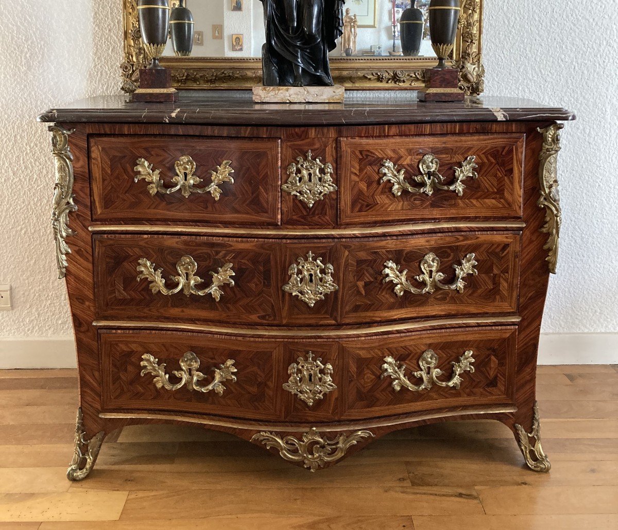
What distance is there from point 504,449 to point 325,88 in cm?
124

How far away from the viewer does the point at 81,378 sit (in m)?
1.87

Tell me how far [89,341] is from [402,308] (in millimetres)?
855

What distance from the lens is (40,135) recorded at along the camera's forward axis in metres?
2.46

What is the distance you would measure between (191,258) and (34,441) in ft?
2.95

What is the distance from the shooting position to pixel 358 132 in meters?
1.67

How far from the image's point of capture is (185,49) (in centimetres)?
230

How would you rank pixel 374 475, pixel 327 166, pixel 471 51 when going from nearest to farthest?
pixel 327 166
pixel 374 475
pixel 471 51

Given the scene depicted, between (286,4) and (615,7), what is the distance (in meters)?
1.25

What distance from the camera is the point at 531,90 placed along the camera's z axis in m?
2.47

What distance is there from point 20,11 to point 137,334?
1.32 metres

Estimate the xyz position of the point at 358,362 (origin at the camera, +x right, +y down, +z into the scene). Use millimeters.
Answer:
(133, 262, 1809)

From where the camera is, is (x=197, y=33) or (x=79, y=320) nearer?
(x=79, y=320)

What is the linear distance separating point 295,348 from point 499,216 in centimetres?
64

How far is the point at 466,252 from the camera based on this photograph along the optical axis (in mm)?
1795

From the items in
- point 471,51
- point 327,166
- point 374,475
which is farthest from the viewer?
point 471,51

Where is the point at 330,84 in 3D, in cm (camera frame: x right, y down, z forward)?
(7, -55, 207)

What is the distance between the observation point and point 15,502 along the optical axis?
1.85 meters

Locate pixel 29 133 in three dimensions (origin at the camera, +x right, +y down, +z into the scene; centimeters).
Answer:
(-102, -48, 246)

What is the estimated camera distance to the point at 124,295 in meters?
1.80

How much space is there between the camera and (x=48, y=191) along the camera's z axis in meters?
2.52

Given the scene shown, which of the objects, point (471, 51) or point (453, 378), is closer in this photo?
point (453, 378)
